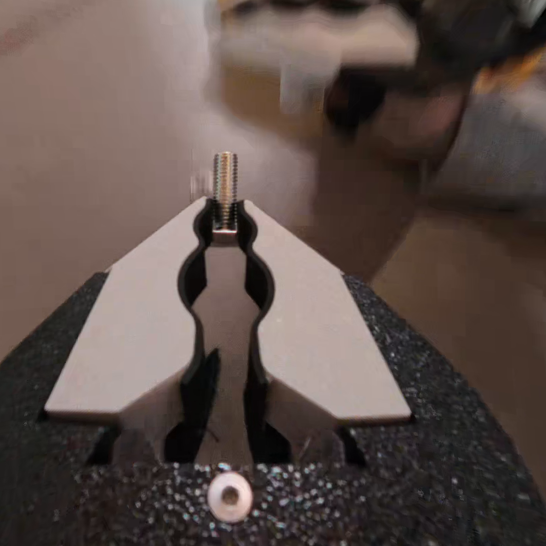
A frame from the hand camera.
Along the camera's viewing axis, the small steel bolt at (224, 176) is 14.0 cm out.
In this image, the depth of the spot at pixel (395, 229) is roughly 26.3 cm.
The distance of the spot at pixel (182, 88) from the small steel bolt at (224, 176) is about 22.3 cm.
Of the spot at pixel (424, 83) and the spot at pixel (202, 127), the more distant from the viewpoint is the spot at pixel (202, 127).
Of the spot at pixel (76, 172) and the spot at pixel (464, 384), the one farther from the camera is the spot at pixel (76, 172).
